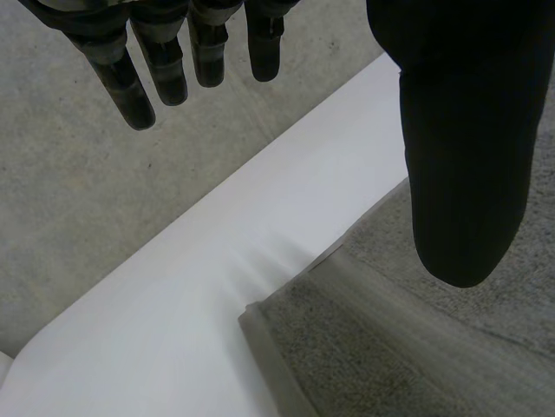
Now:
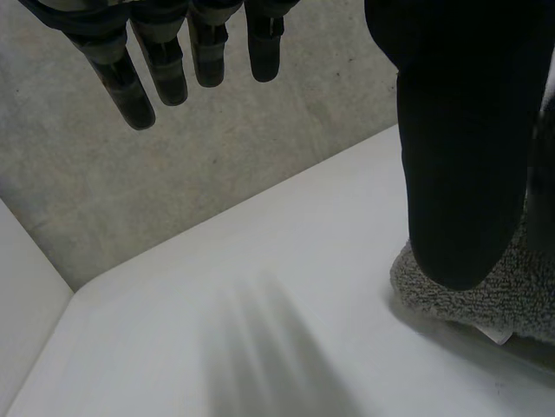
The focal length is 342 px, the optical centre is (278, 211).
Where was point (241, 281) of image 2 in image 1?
[207, 310]
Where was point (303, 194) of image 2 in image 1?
[260, 182]
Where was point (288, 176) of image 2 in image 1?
[239, 165]
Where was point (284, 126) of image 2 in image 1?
[221, 109]
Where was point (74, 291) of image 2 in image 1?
[12, 357]
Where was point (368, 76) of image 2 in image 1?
[303, 34]
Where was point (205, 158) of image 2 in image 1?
[137, 164]
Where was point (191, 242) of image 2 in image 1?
[142, 267]
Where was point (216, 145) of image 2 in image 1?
[147, 146]
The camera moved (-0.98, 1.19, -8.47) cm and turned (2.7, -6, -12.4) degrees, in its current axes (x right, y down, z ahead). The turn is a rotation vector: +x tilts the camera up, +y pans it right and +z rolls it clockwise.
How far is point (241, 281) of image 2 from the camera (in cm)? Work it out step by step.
Match in image 1: (207, 310)
Lens distortion: small
Corrected for the turn = (207, 310) rotated by (-2.7, 6, 12.4) degrees = (222, 312)
Disparity in y = 312 − 281 = 31 px
Pixels from centre = 312 − 211 = 101 px
Depth = (focal length × move down − pixels from centre × move ahead) ÷ disparity = (342 × 1.19 − 101 × (-8.47)) ÷ 31 = (406.98 − (-855.47)) ÷ 31 = 1262.45 ÷ 31 = 40.7 cm
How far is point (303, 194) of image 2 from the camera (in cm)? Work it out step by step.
Match in image 1: (260, 182)
Lens distortion: small
Corrected for the turn = (260, 182) rotated by (-2.7, 6, 12.4) degrees = (300, 199)
Disparity in y = 199 − 194 = 5 px, too small to triangulate
Estimated depth ≈ 60.3 cm
